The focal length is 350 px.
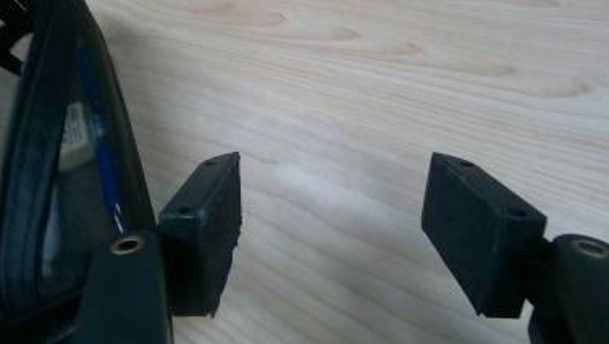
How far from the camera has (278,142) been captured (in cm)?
17.5

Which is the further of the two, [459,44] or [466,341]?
[459,44]

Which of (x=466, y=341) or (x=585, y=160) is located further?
(x=585, y=160)

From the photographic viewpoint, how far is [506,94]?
0.563 ft

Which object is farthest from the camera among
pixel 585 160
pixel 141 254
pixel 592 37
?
pixel 592 37

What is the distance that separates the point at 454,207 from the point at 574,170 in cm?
9.9

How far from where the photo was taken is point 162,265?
0.06 m

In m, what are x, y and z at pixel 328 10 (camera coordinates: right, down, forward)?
(0.015, -0.102, 0.218)

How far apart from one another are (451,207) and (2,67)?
0.26 meters

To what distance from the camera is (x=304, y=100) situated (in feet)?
0.61

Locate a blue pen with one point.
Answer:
(100, 136)

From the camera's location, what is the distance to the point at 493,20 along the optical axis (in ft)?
0.64

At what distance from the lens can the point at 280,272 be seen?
0.14 meters

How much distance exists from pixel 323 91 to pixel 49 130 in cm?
12.5

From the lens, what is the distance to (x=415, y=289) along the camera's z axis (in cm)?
13.6

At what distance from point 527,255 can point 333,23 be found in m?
0.18

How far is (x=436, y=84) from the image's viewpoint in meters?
0.18

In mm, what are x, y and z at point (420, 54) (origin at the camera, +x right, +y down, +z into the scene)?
(63, -64, 191)
